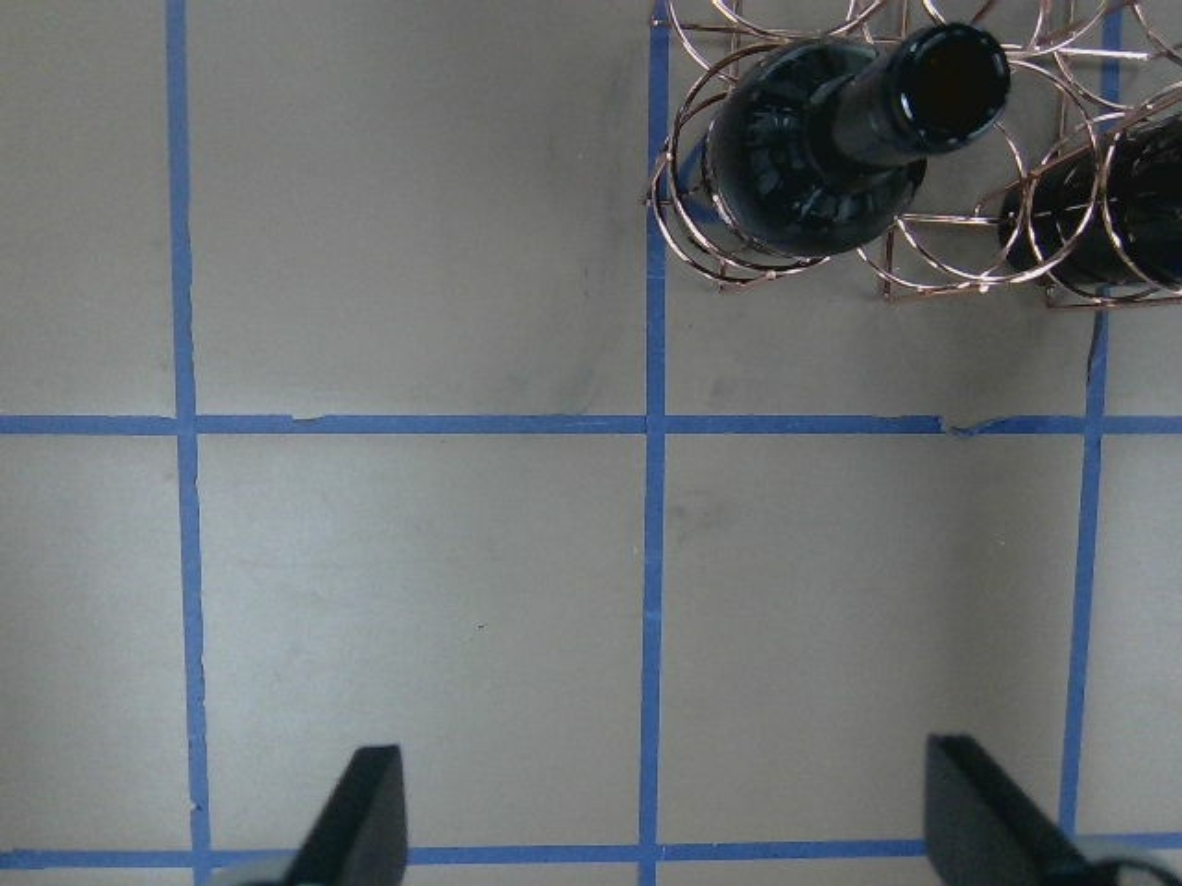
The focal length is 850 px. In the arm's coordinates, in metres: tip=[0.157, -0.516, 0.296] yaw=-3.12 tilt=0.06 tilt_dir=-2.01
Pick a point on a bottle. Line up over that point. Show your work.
Bottle: at (822, 137)
Where the gripper would land: (605, 530)
Gap right in the image ~ 0.056 m
Gap up in the image ~ 0.142 m
Image right, in the arm's axes = (cos(yaw), sin(yaw)) = (cos(-3.12), sin(-3.12)) = (-1.000, -0.022)
Image up, in the arm's axes = (-sin(yaw), cos(yaw)) = (0.022, -1.000)
Move = gap right * image right + gap up * image up = 0.056 * (-1.000, -0.022) + 0.142 * (0.022, -1.000) = (-0.053, -0.143) m
Goal = tip + move = (0.157, -0.516) + (-0.053, -0.143) = (0.104, -0.659) m
Length of the move = sqrt((-0.053)**2 + (-0.143)**2) = 0.153 m
Lined up before the move (within 0.02 m)? 0.153 >= 0.02, so no
